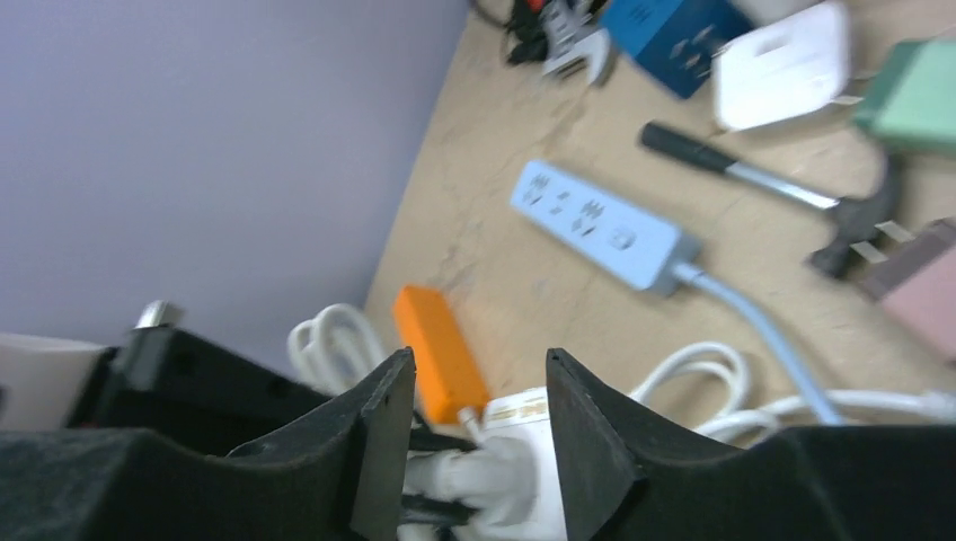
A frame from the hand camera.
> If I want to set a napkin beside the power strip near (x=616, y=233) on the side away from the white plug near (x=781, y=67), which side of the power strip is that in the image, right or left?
left
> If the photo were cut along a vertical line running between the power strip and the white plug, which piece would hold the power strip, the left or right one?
left
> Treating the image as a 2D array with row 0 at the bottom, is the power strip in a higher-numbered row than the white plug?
no
